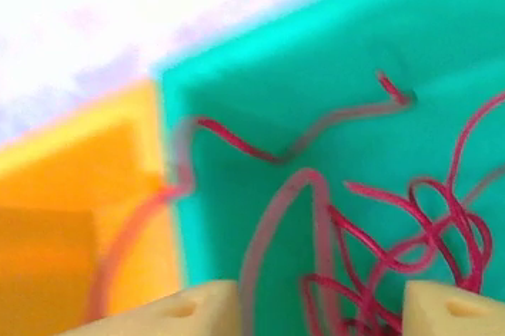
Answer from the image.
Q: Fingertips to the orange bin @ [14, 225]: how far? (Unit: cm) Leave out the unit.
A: 19.2
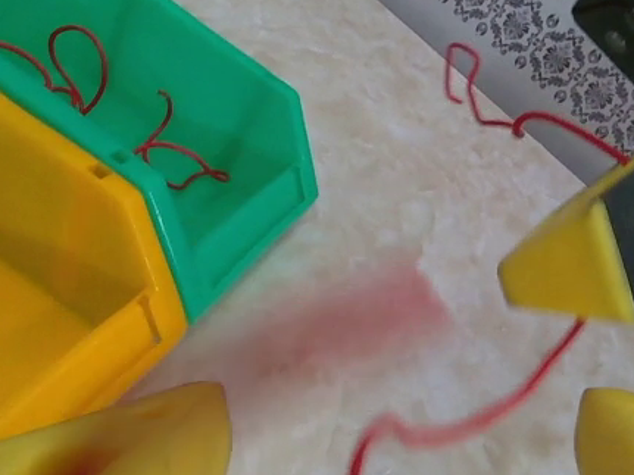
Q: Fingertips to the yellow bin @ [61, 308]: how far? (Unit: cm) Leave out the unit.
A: 21.1
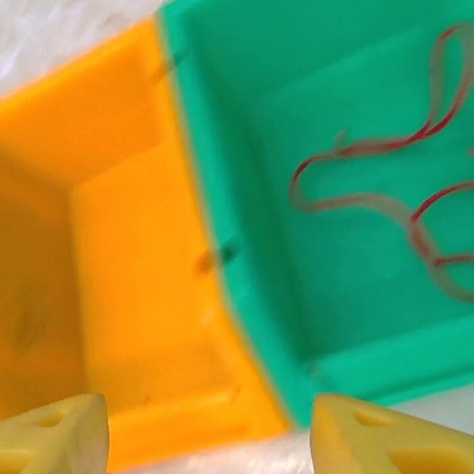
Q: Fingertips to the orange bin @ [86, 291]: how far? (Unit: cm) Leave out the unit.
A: 20.0
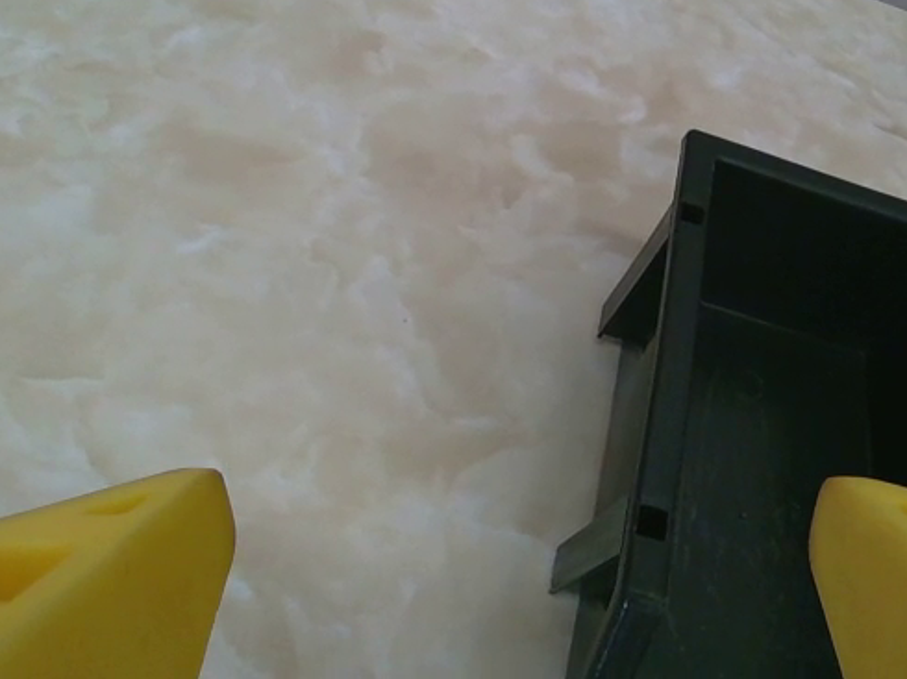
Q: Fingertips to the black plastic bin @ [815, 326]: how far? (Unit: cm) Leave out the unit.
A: 22.4
